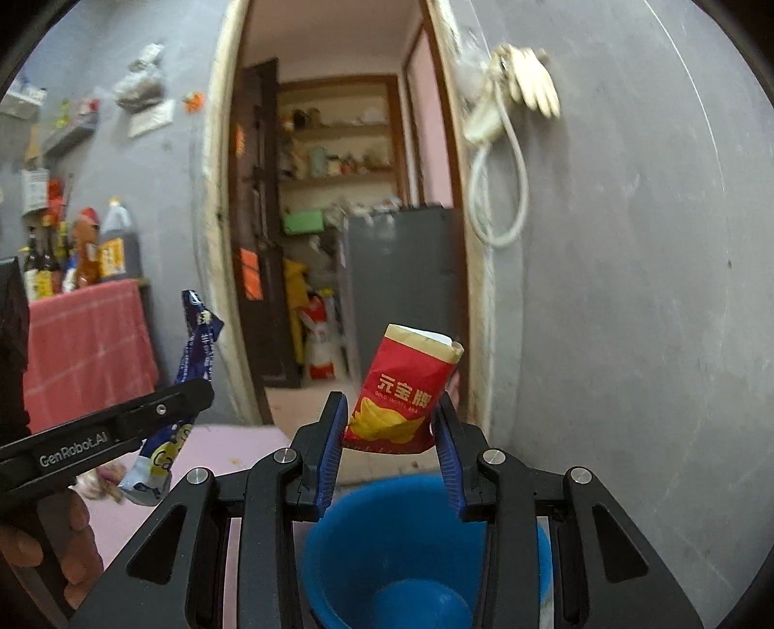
[request] Is the blue wrapper closer to the right or left edge of the photo?
[reply] left
[request] A crop window starts centred on the image; to bring it closer to the blue wrapper, should it slide right or left?
[reply] left
[request] Which would a lidar pulse from the camera bounce back from later: the blue wrapper or the red chip packet at 402,402?
[reply] the blue wrapper
[request] If they were matching objects, which would take up fewer pixels in this wrist-camera shot, the blue wrapper or the red chip packet at 402,402?
[reply] the blue wrapper
